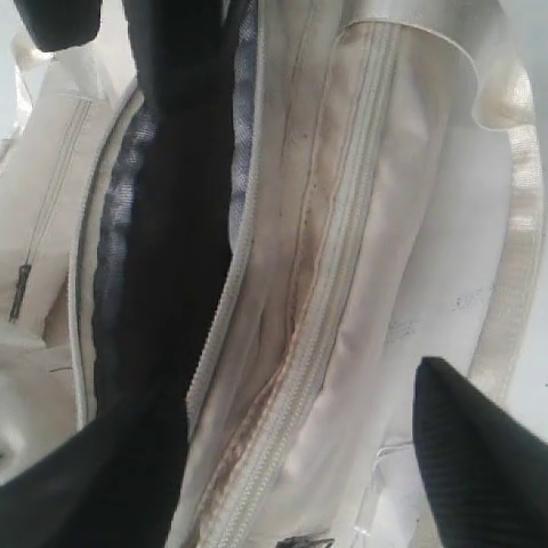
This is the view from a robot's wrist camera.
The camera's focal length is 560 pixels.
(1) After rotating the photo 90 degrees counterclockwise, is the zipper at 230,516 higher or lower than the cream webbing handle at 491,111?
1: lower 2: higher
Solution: 1
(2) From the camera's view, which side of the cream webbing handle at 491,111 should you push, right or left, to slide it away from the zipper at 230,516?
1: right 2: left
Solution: 2
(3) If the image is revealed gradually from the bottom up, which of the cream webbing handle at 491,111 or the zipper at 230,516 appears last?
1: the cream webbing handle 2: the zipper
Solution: 1
